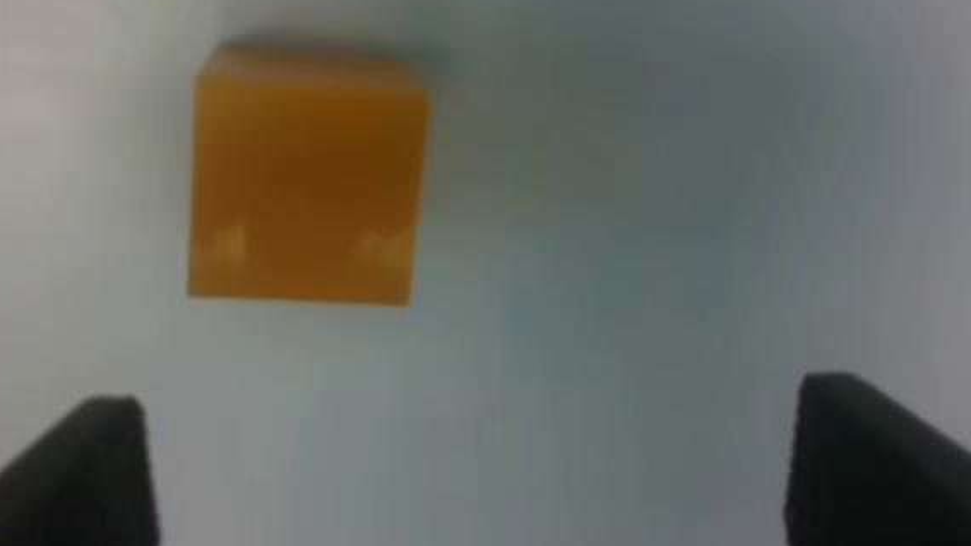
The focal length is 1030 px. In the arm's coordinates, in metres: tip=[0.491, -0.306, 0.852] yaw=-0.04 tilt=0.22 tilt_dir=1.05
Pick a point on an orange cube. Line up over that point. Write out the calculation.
Orange cube: pixel (307, 177)
Spot straight below the gripper: (409, 282)
Offset right in the image ≈ -0.017 m
Offset up in the image ≈ 0.019 m
Image right, in the arm's axes = (cos(yaw), sin(yaw)) = (cos(-0.04), sin(-0.04)) = (0.999, -0.040)
Image up, in the arm's axes = (-sin(yaw), cos(yaw)) = (0.040, 0.999)
Move = offset right · image right + offset up · image up = -0.017 · (0.999, -0.040) + 0.019 · (0.040, 0.999) = (-0.016, 0.020) m
New position = tip + move = (0.491, -0.306) + (-0.016, 0.020) = (0.475, -0.286) m
Length of the move = √((-0.016)² + 0.020²) = 0.026 m
Lined up before moving (within 0.02 m)? 0.026 ≥ 0.02, so no
